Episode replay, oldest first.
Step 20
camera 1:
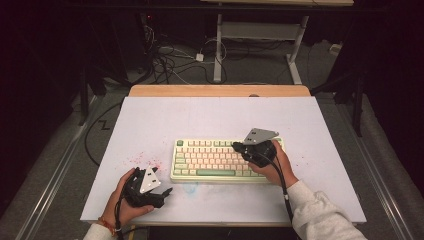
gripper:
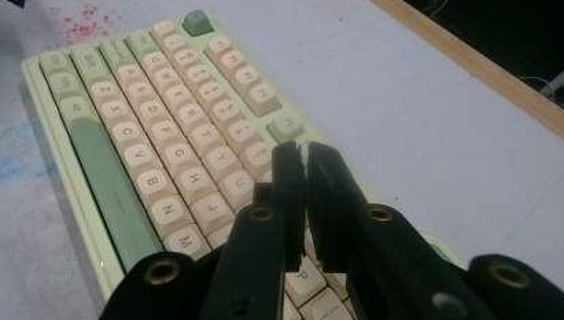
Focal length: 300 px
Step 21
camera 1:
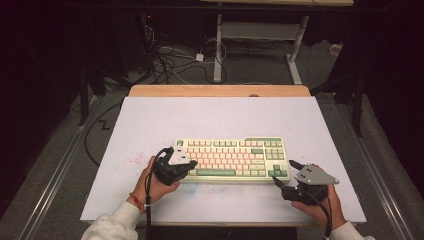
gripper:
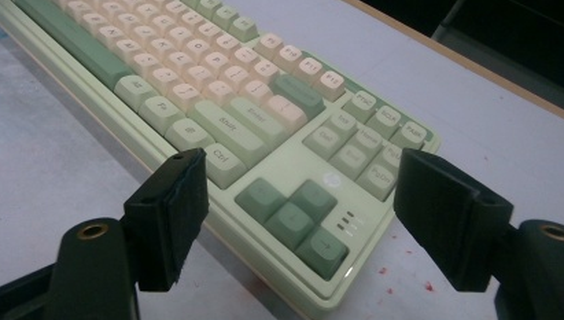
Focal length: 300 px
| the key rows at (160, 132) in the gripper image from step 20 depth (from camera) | 17.0 cm |
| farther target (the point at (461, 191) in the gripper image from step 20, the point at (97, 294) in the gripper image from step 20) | the point at (461, 191) in the gripper image from step 20 |
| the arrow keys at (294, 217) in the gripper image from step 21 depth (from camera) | 14.0 cm |
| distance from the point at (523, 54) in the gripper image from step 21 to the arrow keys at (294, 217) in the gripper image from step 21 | 165.4 cm |
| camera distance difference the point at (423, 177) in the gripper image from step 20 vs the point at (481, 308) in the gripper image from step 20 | 18.0 cm |
